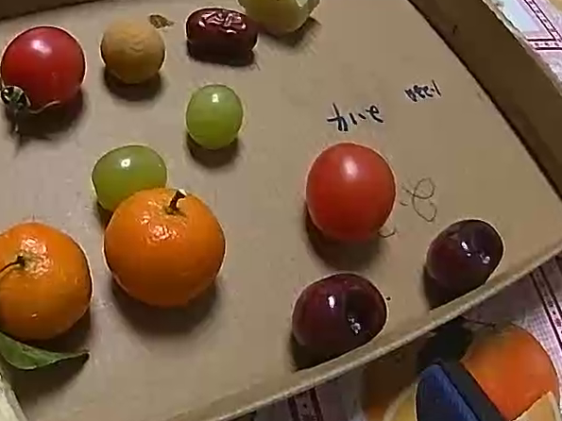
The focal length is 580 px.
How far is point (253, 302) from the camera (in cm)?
19.0
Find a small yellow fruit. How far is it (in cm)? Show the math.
Location: (128, 47)
Endpoints: (100, 52), (164, 52)
Apparent size = 164 − 100 = 64 px
Physical size ≈ 2.6 cm
Distance from the camera = focal length × physical size / apparent size = 580 × 2.6 / 64 = 23.6 cm
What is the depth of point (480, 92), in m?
0.273
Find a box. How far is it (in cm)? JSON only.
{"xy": [407, 64], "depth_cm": 27.4}
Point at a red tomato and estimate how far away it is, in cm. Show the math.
Location: (349, 184)
Endpoints: (350, 143), (350, 241)
Apparent size = 241 − 143 = 98 px
Physical size ≈ 3.4 cm
Distance from the camera = focal length × physical size / apparent size = 580 × 3.4 / 98 = 20.1 cm
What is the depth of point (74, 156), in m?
0.212
